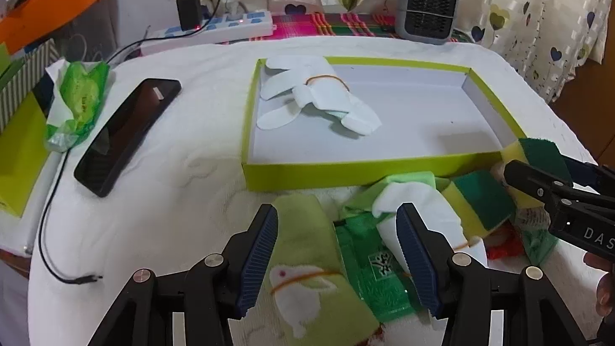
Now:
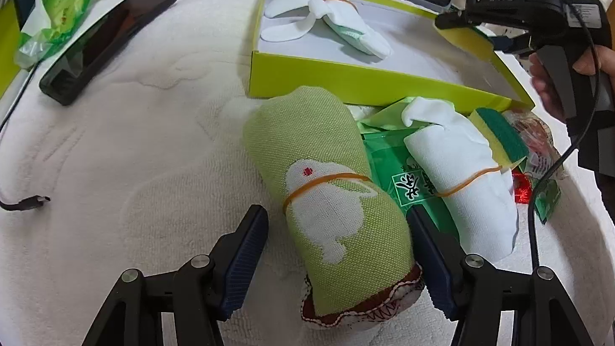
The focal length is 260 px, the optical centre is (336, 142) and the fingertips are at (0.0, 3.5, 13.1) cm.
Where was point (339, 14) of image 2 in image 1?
[322, 98]
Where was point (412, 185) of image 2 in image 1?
[385, 263]
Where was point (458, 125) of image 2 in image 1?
[430, 205]
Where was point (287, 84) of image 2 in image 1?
[277, 184]
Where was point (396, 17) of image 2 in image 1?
[387, 74]
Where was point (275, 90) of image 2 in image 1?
[269, 188]
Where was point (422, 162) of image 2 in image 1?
[391, 247]
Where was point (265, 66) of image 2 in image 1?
[255, 173]
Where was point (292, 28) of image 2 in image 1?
[285, 111]
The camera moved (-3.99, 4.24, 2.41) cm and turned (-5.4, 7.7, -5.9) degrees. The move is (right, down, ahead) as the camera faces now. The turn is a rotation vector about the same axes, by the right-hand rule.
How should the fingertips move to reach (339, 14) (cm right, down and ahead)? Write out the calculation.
Match in image 1: (322, 98)
Lens distortion: too large to triangulate
Estimated depth ~ 19.6 cm
Right of the camera ~ 0.3 cm
Down from the camera ~ -10.5 cm
From the fingertips = (right, down, depth) - fingertips = (0.3, -10.5, 19.6) - (0.0, 3.5, 13.1) = (0.3, -14.0, 6.5) cm
Between the fingers? no
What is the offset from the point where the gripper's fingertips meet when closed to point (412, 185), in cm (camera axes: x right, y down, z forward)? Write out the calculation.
Match in image 1: (385, 263)
Lens distortion: small
Without the rotation = (385, 263) rotated by (5.4, -7.7, 5.9) degrees = (338, 235)
Disparity in x = 338 - 412 = -74 px
Pixels from centre = 338 - 336 = 2 px
Depth = (focal length * move right - pixels from centre * move ahead) / disparity = (260 * (-3.99) - 2 * 2.41) / (-74) = (-1037.4 - 4.82) / (-74) = -1042.22 / (-74) = 14.1 cm
Right of the camera ~ 4.3 cm
Down from the camera ~ 2.5 cm
From the fingertips = (right, down, depth) - fingertips = (4.3, 2.5, 14.1) - (0.0, 3.5, 13.1) = (4.3, -1.0, 1.0) cm
Between the fingers? maybe
